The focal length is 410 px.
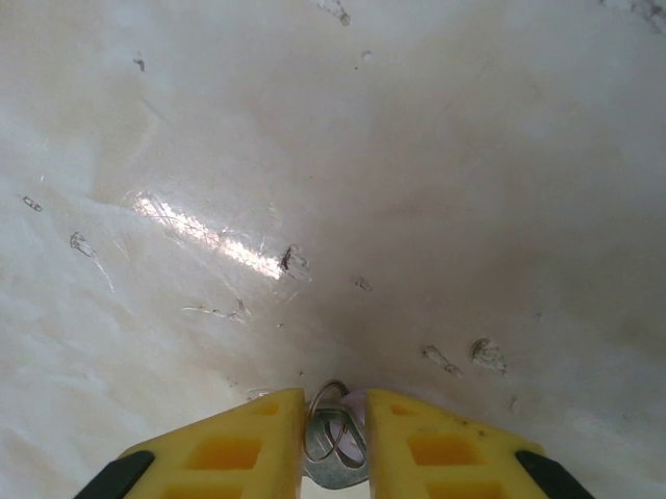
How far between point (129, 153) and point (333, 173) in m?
0.047

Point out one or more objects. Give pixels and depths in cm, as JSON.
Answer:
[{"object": "key", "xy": [333, 455], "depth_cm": 10.5}]

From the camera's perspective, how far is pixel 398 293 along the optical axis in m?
0.090

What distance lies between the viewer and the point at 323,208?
0.287 ft

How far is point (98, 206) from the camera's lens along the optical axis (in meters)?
0.097

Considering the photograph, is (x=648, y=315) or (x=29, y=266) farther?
(x=29, y=266)

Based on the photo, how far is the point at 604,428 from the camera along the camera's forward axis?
9.0 cm

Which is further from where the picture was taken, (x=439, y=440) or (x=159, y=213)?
(x=159, y=213)

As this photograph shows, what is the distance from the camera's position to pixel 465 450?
6.9cm

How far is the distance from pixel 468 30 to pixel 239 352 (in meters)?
0.086

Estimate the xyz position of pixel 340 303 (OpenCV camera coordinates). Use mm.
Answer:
(2, 11, 93)

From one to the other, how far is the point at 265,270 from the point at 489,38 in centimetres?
6.4

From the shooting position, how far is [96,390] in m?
0.115

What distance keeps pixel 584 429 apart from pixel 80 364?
129 millimetres

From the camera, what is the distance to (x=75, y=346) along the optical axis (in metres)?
0.111

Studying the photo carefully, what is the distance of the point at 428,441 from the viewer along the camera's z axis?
0.072 metres

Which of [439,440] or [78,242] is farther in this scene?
[78,242]

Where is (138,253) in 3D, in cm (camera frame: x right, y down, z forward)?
(-4.7, 0.0, 9.9)
